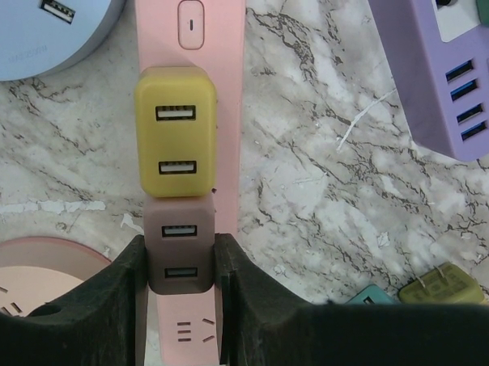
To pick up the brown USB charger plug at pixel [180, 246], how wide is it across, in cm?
2.5 centimetres
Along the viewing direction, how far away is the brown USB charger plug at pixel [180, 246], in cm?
12.8 centimetres
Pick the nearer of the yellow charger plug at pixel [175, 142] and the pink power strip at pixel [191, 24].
The yellow charger plug
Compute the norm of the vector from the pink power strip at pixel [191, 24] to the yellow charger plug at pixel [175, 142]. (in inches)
2.3 inches
